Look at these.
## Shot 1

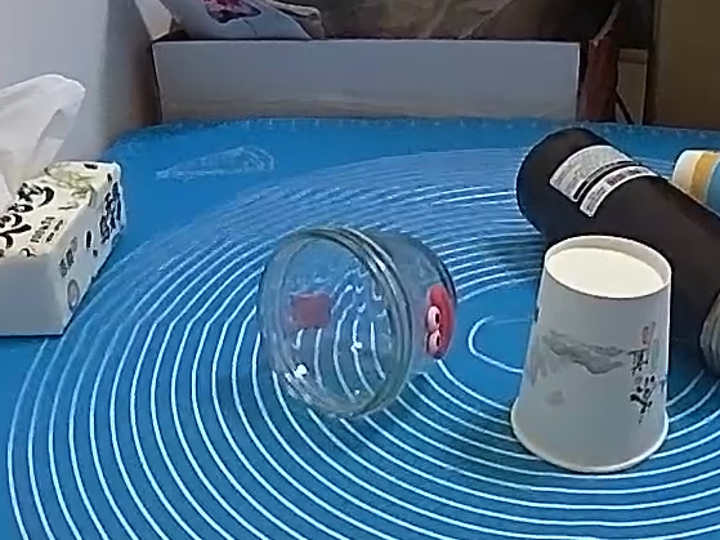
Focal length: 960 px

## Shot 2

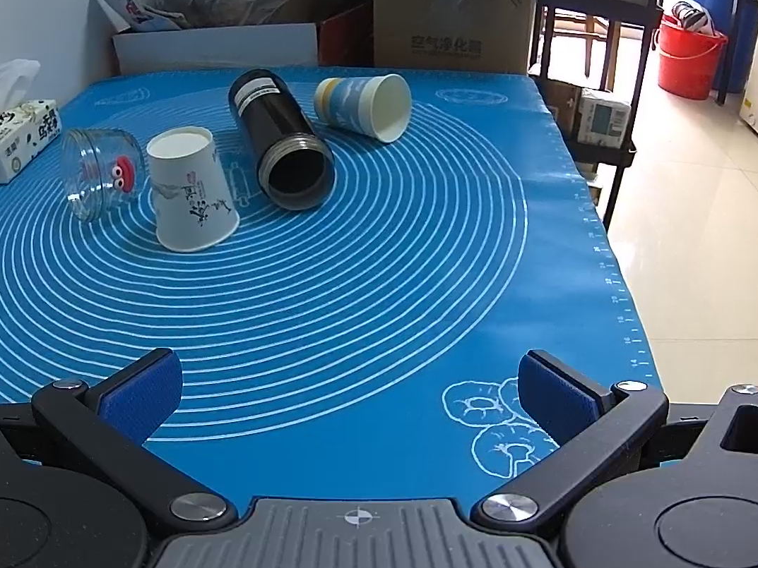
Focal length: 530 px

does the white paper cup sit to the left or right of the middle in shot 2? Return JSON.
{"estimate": "left"}
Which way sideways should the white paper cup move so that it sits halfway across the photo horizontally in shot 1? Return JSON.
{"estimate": "left"}
